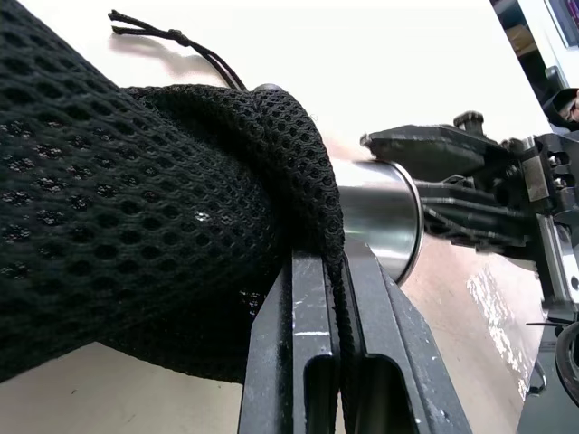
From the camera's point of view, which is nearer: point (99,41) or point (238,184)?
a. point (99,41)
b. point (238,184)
b.
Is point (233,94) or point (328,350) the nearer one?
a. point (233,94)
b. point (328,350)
b.
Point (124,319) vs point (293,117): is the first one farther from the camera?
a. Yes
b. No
b.
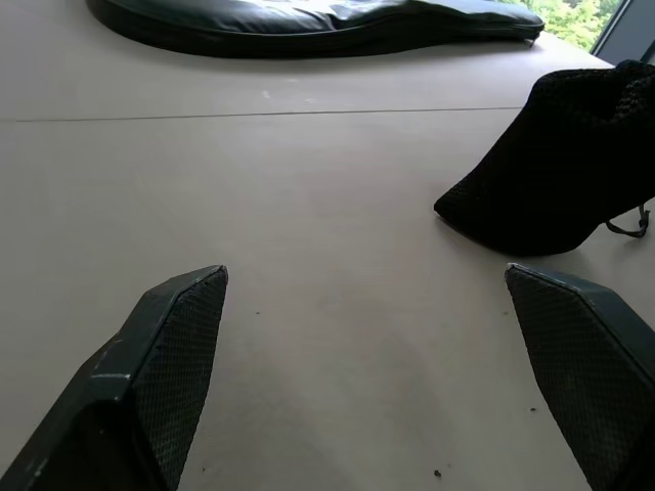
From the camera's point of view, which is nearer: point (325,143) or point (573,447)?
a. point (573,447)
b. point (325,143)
a.
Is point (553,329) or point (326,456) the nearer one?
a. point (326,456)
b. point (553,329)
b.
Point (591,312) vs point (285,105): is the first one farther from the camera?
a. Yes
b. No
b.
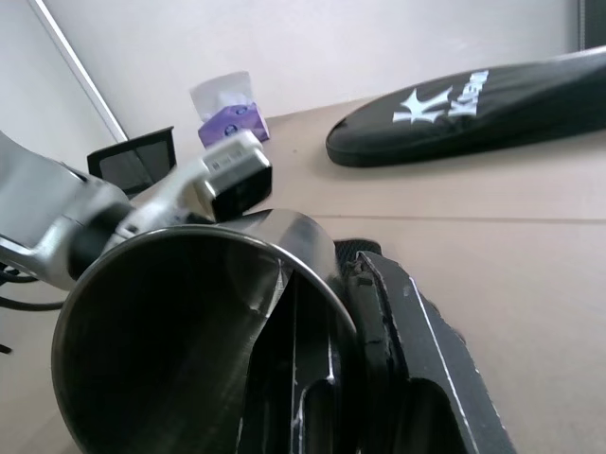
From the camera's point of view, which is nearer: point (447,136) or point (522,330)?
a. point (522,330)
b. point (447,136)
a.
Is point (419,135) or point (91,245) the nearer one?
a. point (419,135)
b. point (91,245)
b.
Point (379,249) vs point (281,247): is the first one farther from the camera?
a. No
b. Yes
b.
